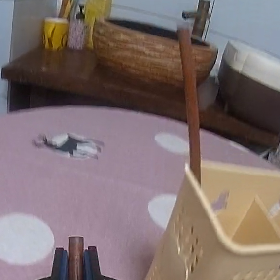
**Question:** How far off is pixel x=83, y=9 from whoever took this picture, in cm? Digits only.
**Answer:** 102.8

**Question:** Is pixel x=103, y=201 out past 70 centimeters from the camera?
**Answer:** No

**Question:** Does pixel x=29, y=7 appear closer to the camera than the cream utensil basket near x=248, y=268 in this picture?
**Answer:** No

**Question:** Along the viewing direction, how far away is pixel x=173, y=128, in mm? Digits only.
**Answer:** 623

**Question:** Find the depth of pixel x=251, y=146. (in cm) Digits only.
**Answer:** 85.1

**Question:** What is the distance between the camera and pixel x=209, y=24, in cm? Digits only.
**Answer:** 111.5

